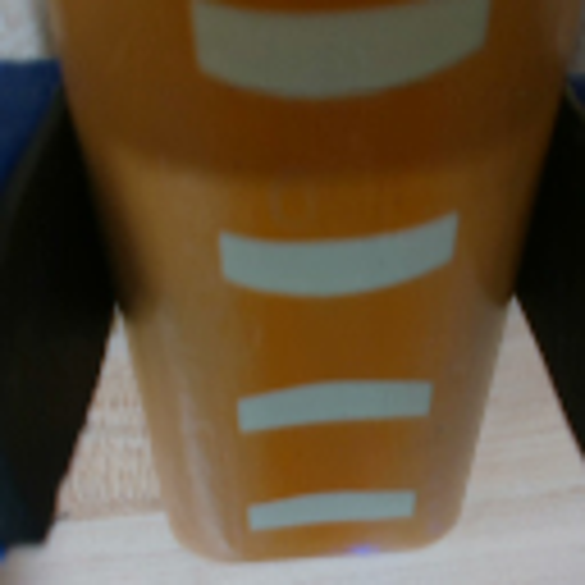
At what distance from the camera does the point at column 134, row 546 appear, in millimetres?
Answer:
About 125mm from the camera.
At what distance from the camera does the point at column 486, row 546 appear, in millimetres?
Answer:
About 136mm from the camera.
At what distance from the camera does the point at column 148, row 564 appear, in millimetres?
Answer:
About 128mm from the camera.
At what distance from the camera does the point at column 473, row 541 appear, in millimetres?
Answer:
About 135mm from the camera.
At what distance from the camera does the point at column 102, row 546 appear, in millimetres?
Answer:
About 125mm from the camera.
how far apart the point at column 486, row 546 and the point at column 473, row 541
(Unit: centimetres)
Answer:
approx 0.4cm
